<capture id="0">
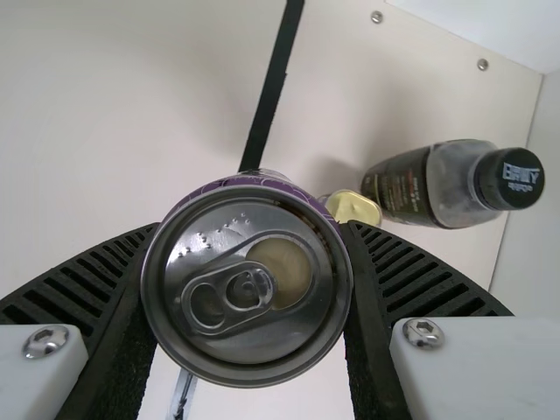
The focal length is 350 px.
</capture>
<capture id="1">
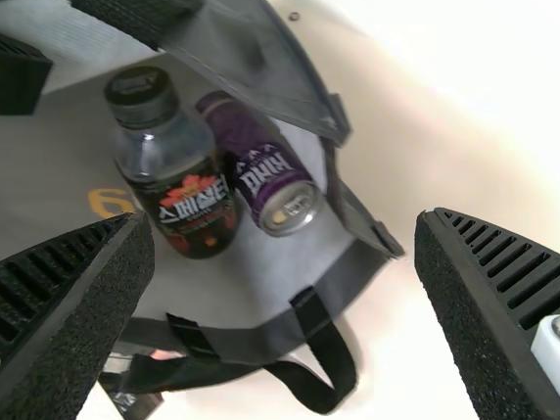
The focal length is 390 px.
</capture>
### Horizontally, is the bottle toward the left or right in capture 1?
left

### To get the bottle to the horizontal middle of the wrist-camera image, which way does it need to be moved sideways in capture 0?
left

